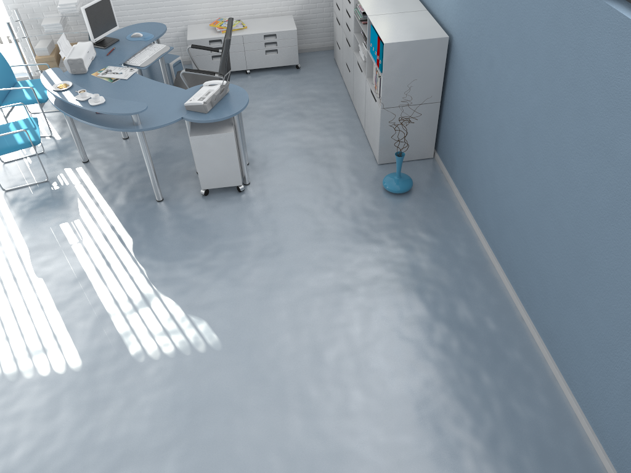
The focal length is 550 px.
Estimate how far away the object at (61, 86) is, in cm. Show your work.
Edge pixels: (52, 87), (72, 84)
Physical size ≈ 15.9 cm
Size in the image = √((72 − 52)² + (87 − 84)²) = 20 px
Distance from the camera = focal length × physical size ÷ size in the image = 550 × 15.9 ÷ 20 = 437.2 cm
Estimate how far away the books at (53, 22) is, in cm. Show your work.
Edge pixels: (41, 23), (66, 19)
Physical size ≈ 27.5 cm
Size in the image = √((66 − 41)² + (23 − 19)²) = 25 px
Distance from the camera = focal length × physical size ÷ size in the image = 550 × 27.5 ÷ 25 = 605.0 cm
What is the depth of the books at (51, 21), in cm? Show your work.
Edge pixels: (42, 22), (63, 19)
Physical size ≈ 23.5 cm
Size in the image = √((63 − 42)² + (22 − 19)²) = 21 px
Distance from the camera = focal length × physical size ÷ size in the image = 550 × 23.5 ÷ 21 = 615.5 cm
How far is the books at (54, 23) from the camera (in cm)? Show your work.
Edge pixels: (41, 23), (66, 23)
Physical size ≈ 27.0 cm
Size in the image = 66 − 41 = 25 px
Distance from the camera = focal length × physical size ÷ size in the image = 550 × 27.0 ÷ 25 = 594.0 cm
